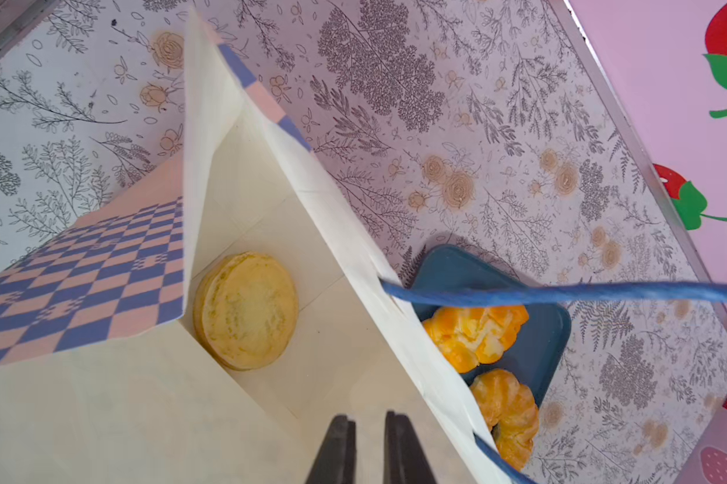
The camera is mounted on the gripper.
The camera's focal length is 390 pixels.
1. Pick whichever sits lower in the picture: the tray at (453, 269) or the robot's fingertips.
The robot's fingertips are lower in the picture.
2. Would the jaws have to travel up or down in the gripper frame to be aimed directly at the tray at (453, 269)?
In the end effector's frame, the vertical direction toward the tray at (453, 269) is down.
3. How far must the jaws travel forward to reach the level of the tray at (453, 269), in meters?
Something like 0.312m.
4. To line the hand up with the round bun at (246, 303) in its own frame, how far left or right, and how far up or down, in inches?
To line the gripper up with the round bun at (246, 303) in its own frame, it should move 4.2in to the left and 4.9in down.
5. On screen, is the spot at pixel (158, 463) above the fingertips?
No.
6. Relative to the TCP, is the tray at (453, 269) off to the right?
yes
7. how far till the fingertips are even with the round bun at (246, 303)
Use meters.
It's 0.192m.
